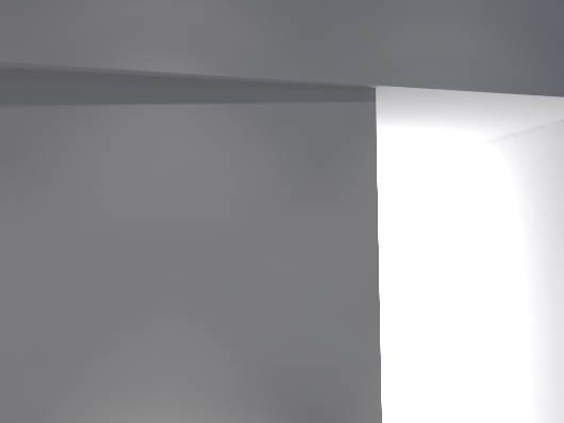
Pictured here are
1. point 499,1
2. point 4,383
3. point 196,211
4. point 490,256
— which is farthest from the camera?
point 490,256

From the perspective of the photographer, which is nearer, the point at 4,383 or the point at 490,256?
the point at 4,383

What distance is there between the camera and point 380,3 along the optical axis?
3136 millimetres

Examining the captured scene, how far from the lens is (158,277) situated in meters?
2.85

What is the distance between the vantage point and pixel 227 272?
2923 millimetres

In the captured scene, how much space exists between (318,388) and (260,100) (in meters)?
0.93

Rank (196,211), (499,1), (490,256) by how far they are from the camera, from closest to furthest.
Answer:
1. (196,211)
2. (499,1)
3. (490,256)

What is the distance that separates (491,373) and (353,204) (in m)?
1.54

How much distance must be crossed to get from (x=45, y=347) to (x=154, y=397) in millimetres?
358

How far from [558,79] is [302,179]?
102 centimetres

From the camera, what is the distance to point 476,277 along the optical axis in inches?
172

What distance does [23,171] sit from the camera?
9.03ft

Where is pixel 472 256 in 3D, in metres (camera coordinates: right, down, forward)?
(0.88, 0.21, 4.42)

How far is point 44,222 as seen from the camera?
2.76 meters

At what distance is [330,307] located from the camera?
302cm

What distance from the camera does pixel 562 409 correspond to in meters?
3.73

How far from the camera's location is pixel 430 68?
318 centimetres

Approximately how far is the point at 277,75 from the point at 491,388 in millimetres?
1977

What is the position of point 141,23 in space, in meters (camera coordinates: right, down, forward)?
(-0.42, -0.56, 2.85)

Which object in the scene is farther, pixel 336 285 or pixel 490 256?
pixel 490 256

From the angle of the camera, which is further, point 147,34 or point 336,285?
point 336,285

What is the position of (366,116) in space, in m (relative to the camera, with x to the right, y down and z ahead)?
(0.27, -0.31, 3.12)

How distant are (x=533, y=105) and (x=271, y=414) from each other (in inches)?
59.0
